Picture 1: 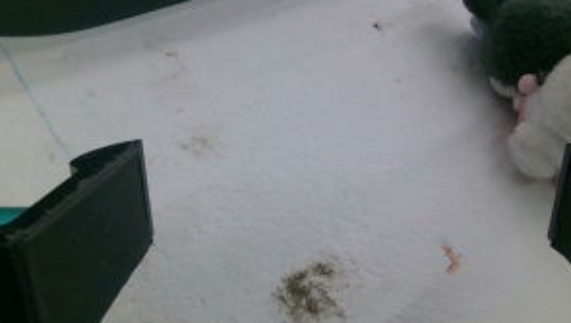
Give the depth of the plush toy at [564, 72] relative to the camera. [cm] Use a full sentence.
The camera is separated from the plush toy at [564, 72] by 15.8 cm.
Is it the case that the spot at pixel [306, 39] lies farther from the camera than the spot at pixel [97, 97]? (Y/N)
Y
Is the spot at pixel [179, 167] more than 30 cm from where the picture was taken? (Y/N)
N
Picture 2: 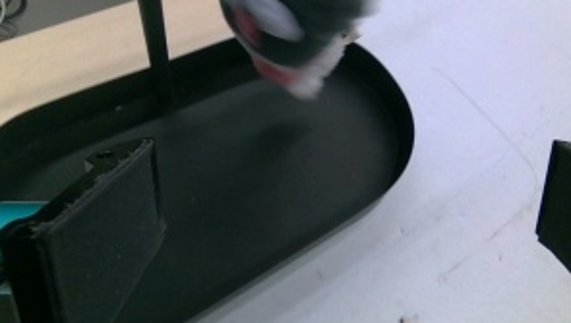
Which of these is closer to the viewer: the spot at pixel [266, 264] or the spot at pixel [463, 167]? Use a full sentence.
In the comparison between the spot at pixel [266, 264] and the spot at pixel [463, 167], the closer to the camera is the spot at pixel [266, 264].
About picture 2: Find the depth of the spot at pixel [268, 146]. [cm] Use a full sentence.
Along the camera's viewing axis, the spot at pixel [268, 146] is 29.8 cm out.
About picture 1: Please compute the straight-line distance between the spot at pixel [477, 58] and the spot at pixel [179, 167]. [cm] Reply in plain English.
Straight-line distance, the spot at pixel [477, 58] to the spot at pixel [179, 167]: 17.5 cm.
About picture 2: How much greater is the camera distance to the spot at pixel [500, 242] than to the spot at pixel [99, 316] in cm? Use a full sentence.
The depth offset of the spot at pixel [500, 242] relative to the spot at pixel [99, 316] is 21.6 cm.
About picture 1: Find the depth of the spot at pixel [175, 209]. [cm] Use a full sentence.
The scene depth at the spot at pixel [175, 209] is 15.6 cm.
